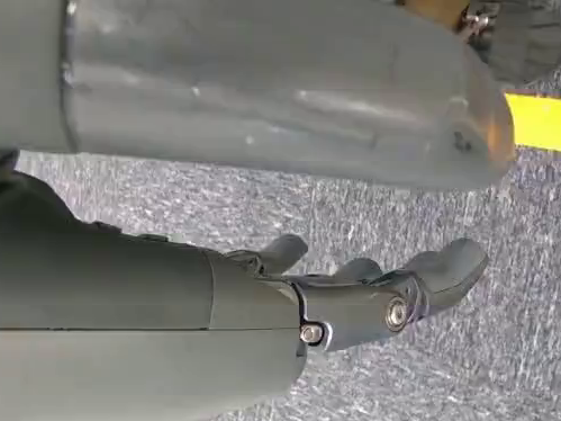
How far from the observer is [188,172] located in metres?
0.947

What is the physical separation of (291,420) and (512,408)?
0.363 metres

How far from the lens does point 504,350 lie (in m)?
0.587

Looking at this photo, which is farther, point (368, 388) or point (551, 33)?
point (368, 388)

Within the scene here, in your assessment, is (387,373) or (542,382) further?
(387,373)

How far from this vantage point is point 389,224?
0.685 meters

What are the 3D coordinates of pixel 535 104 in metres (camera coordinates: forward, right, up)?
(0.549, 0.310, 0.129)

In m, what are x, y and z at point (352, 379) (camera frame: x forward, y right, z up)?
(0.730, 0.111, -0.256)

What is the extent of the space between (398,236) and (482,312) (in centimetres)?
15.3

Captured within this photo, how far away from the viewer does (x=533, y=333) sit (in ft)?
1.850

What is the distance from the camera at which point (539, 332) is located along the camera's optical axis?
559 millimetres

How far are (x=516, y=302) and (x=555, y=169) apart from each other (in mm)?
172

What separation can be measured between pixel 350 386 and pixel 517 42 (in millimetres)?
538

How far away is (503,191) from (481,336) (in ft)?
0.623

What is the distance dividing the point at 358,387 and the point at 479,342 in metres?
0.207

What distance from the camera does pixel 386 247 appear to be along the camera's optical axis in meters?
0.689

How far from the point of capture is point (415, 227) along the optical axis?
659mm

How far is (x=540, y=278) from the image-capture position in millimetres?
556

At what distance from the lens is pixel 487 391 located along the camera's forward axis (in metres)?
0.602

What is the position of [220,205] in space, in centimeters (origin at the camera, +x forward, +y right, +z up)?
(89.4, -10.1, 0.9)
